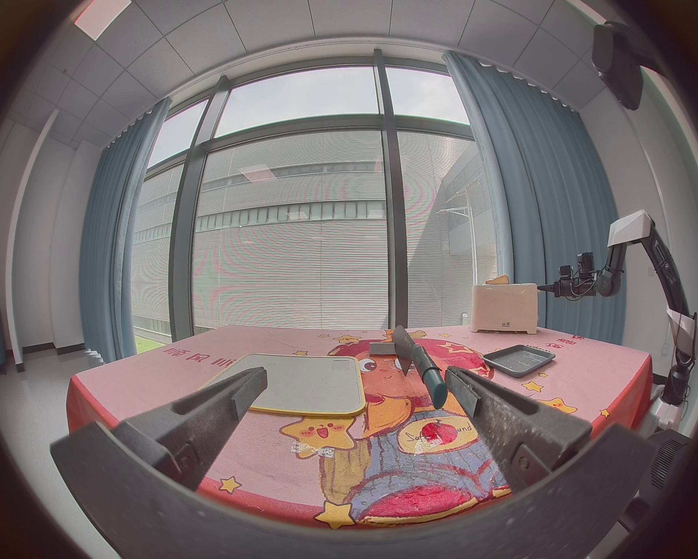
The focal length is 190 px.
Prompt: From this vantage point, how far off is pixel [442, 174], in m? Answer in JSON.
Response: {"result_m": 1.011}

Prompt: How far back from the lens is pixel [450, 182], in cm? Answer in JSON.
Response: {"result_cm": 100.7}

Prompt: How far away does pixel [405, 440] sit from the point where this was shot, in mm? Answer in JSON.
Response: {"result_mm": 150}

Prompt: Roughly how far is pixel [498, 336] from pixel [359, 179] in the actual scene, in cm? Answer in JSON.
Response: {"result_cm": 103.3}

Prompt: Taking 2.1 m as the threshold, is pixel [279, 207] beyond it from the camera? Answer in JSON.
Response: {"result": false}

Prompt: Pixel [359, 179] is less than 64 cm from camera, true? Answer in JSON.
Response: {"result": false}

